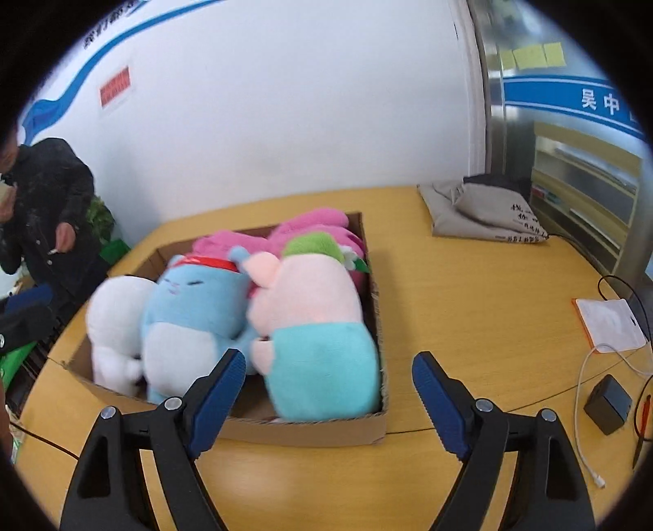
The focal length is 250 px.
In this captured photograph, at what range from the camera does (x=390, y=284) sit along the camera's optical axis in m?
0.40

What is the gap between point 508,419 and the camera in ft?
0.20

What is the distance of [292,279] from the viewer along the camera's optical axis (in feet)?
0.68

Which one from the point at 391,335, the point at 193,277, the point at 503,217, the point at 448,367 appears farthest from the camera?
the point at 503,217

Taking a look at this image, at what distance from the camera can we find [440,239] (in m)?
0.49

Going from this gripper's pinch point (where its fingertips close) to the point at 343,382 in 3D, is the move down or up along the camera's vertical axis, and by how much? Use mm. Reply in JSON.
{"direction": "down", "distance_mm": 33}

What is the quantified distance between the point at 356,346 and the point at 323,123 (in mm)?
769

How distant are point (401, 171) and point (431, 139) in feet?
0.54

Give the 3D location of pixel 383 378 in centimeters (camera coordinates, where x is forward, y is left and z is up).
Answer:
(17.2, -4.0, -7.0)

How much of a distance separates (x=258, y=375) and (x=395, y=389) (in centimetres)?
16.0

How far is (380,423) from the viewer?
16.1 centimetres

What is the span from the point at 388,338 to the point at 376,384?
142 mm

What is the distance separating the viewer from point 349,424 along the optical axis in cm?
15.6

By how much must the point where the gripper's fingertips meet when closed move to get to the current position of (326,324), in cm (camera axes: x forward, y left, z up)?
(6.2, 0.2, 0.4)

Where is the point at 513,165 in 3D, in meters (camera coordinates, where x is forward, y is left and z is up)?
(0.634, -0.651, 0.413)

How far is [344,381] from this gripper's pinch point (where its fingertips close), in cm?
5.1

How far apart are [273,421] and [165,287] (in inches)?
6.95

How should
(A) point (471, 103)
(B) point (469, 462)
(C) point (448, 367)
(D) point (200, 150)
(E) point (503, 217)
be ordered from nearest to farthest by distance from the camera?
1. (B) point (469, 462)
2. (C) point (448, 367)
3. (E) point (503, 217)
4. (A) point (471, 103)
5. (D) point (200, 150)

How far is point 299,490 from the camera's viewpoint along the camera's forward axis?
0.17 meters

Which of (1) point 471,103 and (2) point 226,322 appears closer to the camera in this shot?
(2) point 226,322

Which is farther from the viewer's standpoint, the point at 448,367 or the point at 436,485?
the point at 448,367

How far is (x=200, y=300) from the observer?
0.22 metres

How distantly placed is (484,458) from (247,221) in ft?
2.54

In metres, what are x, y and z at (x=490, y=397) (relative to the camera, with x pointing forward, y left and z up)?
(0.212, -0.177, -0.125)

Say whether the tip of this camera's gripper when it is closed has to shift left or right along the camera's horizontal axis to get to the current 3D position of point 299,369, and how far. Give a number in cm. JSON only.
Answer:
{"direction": "left", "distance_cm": 2.2}

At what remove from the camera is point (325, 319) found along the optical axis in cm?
19.3

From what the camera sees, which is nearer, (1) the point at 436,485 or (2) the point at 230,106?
(1) the point at 436,485
